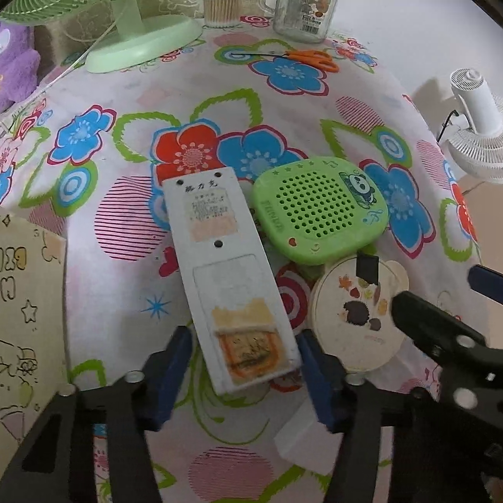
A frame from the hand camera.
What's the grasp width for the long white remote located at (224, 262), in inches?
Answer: Approximately 1.7 inches
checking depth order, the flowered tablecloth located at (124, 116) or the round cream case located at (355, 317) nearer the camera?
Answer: The round cream case
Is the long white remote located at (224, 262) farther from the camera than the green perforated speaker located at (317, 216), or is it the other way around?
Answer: The green perforated speaker
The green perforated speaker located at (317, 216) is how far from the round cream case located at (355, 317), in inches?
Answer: Approximately 2.6 inches
